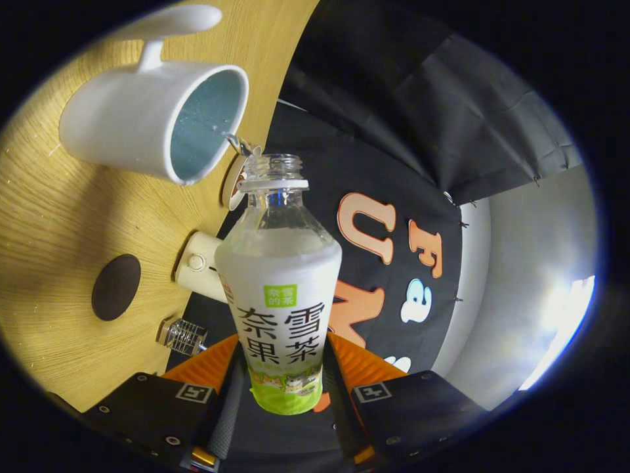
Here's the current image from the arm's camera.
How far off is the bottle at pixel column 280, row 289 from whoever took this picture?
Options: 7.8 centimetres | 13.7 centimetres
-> 7.8 centimetres
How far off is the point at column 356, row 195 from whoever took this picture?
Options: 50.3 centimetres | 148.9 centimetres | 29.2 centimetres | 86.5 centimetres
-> 86.5 centimetres
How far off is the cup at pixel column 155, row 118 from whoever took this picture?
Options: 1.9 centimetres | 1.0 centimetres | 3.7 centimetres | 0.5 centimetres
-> 3.7 centimetres
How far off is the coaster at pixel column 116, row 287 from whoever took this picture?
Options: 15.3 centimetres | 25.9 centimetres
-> 15.3 centimetres
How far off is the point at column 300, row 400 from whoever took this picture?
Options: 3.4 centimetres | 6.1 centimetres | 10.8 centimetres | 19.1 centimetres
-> 10.8 centimetres
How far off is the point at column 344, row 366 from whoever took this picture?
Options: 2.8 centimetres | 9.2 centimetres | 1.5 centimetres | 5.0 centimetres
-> 9.2 centimetres
